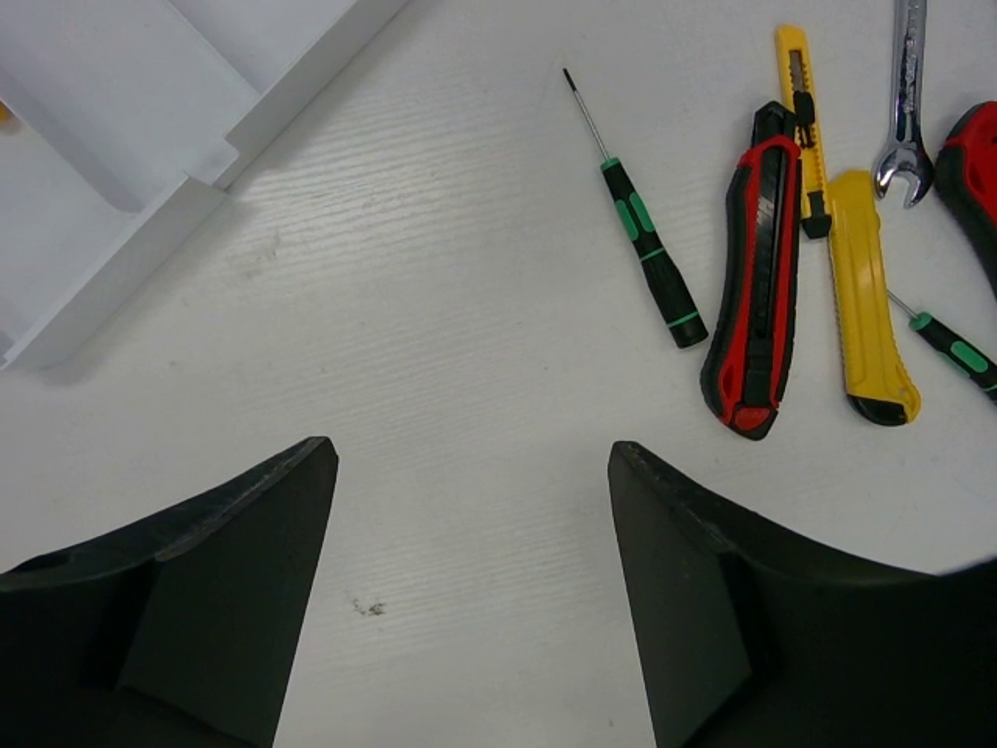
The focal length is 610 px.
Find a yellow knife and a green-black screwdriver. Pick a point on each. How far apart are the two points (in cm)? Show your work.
Yellow knife: pixel (860, 275), depth ≈ 29.2 cm
Green-black screwdriver: pixel (651, 250), depth ≈ 29.0 cm
Offset in the image plane ≈ 10.3 cm
Depth offset = 29.2 - 29.0 = 0.2 cm
Total distance = sqrt(offset in the image plane^2 + depth offset^2) = sqrt(10.3^2 + 0.2^2) = 10.3 cm
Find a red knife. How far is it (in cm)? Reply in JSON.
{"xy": [759, 275], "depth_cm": 28.6}
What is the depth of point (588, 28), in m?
0.29
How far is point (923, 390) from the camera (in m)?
0.31
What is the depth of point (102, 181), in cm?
28.6
